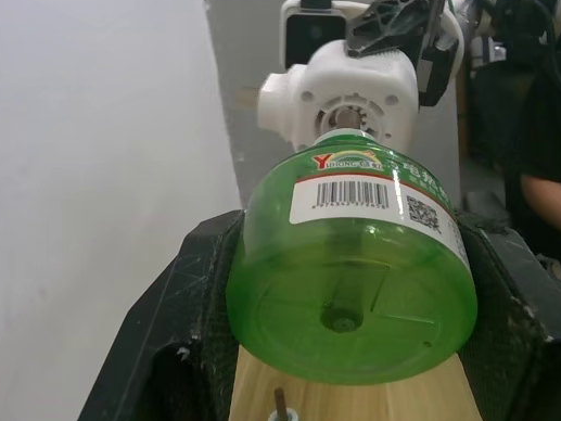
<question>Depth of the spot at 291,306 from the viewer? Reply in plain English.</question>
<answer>The z-distance from the camera to the spot at 291,306 is 7.3 centimetres.</answer>
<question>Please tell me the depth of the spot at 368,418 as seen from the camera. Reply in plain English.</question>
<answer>From the lens, the spot at 368,418 is about 35.5 centimetres away.</answer>
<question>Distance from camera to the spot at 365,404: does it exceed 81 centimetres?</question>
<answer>No.</answer>
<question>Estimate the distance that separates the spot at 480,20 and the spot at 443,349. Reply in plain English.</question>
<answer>The estimated distance from the spot at 443,349 to the spot at 480,20 is 28.2 centimetres.</answer>
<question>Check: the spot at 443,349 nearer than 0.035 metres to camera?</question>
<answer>No.</answer>
